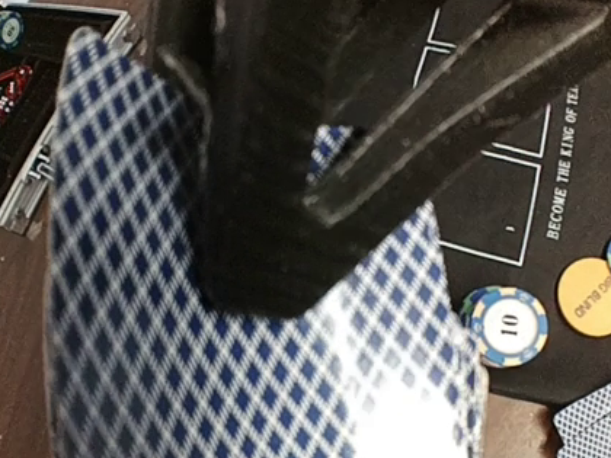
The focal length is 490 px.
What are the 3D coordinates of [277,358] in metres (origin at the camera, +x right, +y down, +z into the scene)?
(-0.003, 0.015, 0.057)

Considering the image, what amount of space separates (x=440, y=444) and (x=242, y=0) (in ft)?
0.195

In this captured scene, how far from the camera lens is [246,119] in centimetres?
4.5

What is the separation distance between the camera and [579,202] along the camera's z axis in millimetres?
275

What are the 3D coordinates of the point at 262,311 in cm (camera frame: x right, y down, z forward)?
(-0.5, 1.0, 5.6)

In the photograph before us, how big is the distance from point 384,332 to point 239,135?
3.1 centimetres

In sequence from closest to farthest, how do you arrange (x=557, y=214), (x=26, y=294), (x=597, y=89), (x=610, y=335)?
1. (x=610, y=335)
2. (x=557, y=214)
3. (x=597, y=89)
4. (x=26, y=294)

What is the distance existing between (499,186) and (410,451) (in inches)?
10.29

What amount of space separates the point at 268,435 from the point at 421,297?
0.027 m

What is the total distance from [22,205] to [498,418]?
0.375m

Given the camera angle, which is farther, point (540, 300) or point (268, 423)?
point (540, 300)

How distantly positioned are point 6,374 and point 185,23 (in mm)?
358

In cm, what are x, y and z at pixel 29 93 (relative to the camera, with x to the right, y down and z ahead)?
(-25.6, -12.9, 39.7)

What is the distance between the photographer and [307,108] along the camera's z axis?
4.5 cm

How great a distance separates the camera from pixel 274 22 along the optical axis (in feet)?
0.133

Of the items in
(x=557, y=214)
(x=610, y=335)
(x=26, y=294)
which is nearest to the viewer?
(x=610, y=335)

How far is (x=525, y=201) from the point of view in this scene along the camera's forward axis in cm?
28.4

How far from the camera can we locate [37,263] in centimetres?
34.7

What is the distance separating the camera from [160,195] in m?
0.056

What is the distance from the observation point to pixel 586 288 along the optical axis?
254mm

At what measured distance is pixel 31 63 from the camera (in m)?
0.412

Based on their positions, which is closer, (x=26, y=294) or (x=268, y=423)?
(x=268, y=423)
